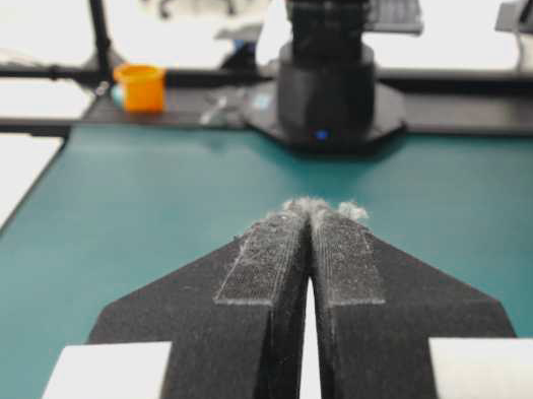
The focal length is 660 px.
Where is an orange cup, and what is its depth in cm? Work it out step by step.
Pixel: (143, 81)
Opposite edges: (123, 88), (163, 88)
Span in the image = 163 - 123 = 40 px
Actual span ≈ 5.1 cm
Depth = focal length · actual span / span in the image = 660 · 5.1 / 40 = 84.1 cm
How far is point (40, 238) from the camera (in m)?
0.64
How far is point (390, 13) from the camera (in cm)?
133.8
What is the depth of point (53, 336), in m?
0.53
